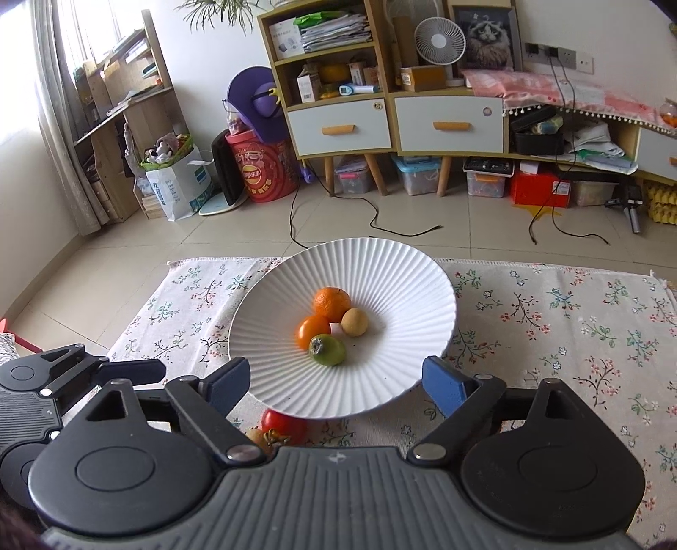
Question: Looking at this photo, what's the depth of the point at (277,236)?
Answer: ~113.8 cm

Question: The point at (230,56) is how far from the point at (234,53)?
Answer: ~2.5 cm

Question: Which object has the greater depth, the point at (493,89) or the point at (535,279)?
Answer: The point at (493,89)

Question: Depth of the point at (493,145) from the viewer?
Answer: ~87.4 cm

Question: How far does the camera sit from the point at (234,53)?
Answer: ~107.8 cm

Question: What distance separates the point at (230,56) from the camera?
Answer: ~109.0 cm

